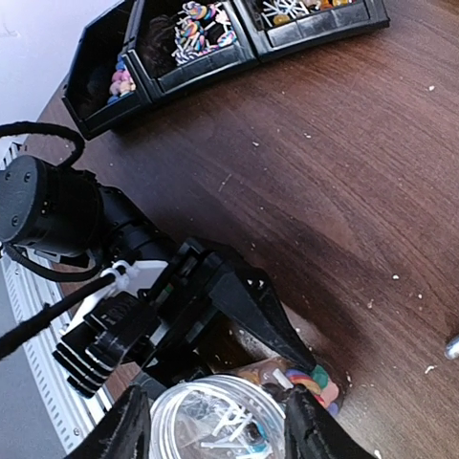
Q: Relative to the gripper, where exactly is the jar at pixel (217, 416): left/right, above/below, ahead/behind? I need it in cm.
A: right 0.1, down 3.2 and forward 1.5
